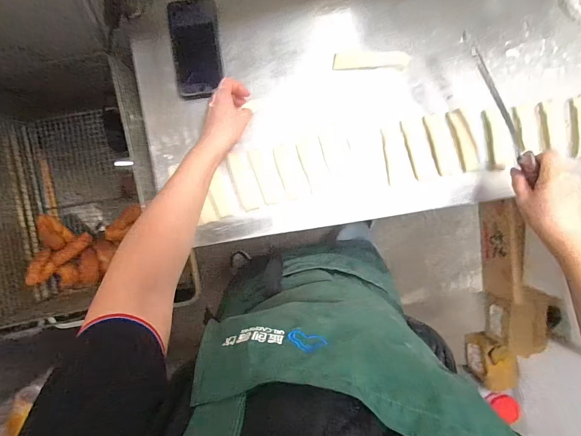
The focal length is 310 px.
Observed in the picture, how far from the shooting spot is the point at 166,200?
357mm

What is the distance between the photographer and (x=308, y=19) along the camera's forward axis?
1.772 ft

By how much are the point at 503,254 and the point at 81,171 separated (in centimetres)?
150.0

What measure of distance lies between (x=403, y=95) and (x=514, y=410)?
170.0cm

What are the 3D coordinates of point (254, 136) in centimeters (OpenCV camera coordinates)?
(-6.0, -13.7, 51.7)

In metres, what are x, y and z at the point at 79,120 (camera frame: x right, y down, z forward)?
(-0.635, -0.295, 0.914)

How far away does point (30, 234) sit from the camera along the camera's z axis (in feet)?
2.416

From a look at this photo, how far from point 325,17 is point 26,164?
0.787m

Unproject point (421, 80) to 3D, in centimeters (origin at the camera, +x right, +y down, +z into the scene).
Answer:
(22.5, -23.9, 55.0)

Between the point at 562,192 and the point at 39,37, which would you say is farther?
the point at 39,37

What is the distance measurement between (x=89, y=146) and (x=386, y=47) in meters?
0.883

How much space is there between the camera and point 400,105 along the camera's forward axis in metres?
0.548

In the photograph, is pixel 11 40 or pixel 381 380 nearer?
pixel 381 380

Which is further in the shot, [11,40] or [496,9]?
[11,40]

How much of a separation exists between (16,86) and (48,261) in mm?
446

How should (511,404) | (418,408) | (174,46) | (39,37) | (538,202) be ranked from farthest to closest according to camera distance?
(511,404), (39,37), (174,46), (538,202), (418,408)

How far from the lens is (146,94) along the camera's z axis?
52.1cm

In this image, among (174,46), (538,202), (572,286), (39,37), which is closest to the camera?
(572,286)

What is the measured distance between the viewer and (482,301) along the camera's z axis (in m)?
1.531

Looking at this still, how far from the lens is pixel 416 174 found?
0.548 meters

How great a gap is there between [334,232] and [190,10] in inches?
30.85

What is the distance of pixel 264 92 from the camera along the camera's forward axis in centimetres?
53.1

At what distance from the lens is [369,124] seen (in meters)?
0.541
